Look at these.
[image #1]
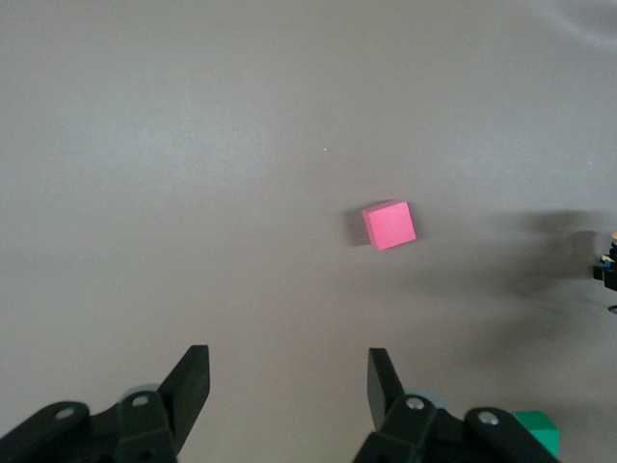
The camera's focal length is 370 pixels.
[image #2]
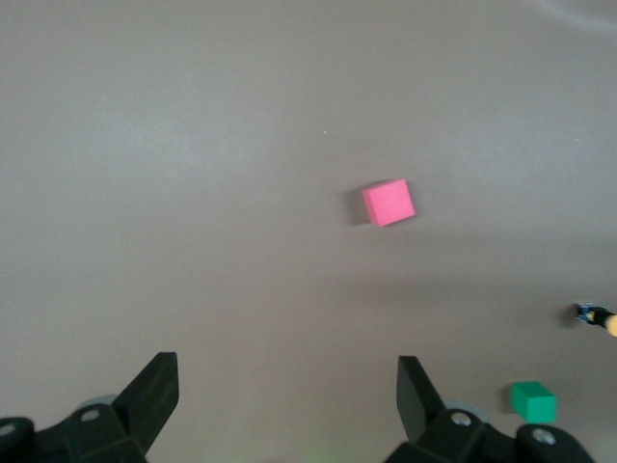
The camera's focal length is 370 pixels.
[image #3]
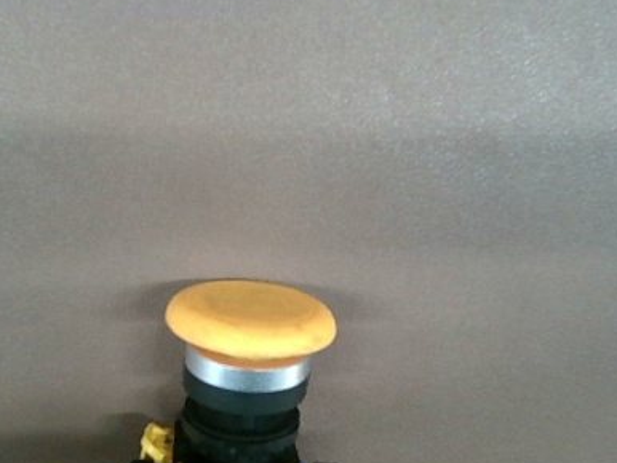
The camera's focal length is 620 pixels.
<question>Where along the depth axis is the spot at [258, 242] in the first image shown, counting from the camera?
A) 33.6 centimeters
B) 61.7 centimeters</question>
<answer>B) 61.7 centimeters</answer>
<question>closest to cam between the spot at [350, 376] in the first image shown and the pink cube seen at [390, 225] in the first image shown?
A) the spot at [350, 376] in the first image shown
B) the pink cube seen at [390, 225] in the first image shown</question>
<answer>B) the pink cube seen at [390, 225] in the first image shown</answer>
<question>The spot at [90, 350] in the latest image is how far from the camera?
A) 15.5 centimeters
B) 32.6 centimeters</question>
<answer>A) 15.5 centimeters</answer>
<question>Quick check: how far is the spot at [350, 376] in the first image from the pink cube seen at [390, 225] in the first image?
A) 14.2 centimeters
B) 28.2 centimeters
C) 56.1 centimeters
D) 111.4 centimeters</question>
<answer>B) 28.2 centimeters</answer>
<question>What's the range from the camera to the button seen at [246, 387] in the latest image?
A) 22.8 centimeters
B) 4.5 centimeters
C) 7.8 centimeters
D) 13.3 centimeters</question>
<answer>D) 13.3 centimeters</answer>
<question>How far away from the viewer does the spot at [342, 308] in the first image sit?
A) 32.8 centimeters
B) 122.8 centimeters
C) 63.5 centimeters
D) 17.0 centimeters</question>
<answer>C) 63.5 centimeters</answer>
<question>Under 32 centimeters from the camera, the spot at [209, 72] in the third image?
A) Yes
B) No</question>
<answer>A) Yes</answer>
